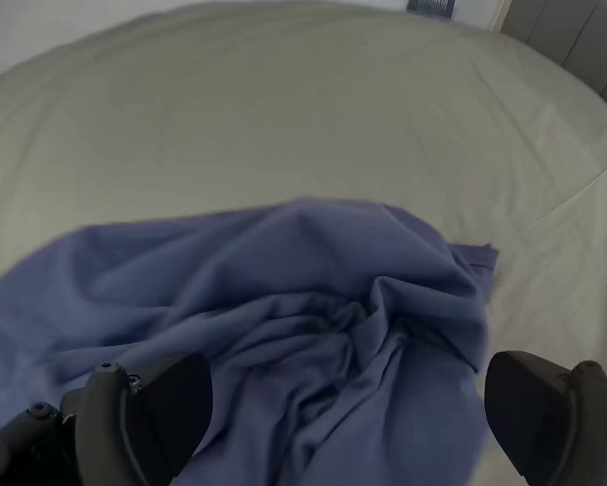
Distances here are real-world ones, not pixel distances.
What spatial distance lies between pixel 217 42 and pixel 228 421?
53.8 centimetres

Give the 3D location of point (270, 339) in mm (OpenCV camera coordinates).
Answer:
(-20, 56, 160)

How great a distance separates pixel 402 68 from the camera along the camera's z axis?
387 millimetres

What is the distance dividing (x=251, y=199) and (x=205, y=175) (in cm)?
5.4

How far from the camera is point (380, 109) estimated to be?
1.032ft

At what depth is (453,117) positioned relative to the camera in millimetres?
322

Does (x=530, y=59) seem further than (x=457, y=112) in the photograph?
Yes

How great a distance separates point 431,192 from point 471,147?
113mm

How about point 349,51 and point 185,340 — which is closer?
point 185,340

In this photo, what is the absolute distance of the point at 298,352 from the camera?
0.15 m

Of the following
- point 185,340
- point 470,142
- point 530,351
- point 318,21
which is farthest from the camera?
point 318,21

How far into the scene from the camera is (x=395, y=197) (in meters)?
0.25

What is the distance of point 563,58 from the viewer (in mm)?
451

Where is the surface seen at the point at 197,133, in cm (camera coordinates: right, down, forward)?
(-11.6, -11.4, 27.8)

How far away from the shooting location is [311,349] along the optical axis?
0.501 feet

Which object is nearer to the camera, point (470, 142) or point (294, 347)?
point (294, 347)

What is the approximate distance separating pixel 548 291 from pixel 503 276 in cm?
5.9

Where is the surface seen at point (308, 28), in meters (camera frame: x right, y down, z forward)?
(-0.006, -0.429, 0.465)

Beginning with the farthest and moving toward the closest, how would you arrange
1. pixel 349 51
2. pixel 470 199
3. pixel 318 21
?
pixel 318 21 > pixel 349 51 > pixel 470 199

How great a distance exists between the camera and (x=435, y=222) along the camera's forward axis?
235 millimetres

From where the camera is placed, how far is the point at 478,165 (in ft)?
0.91

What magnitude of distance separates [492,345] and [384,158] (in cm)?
20.3

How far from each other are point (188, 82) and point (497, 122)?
454 millimetres
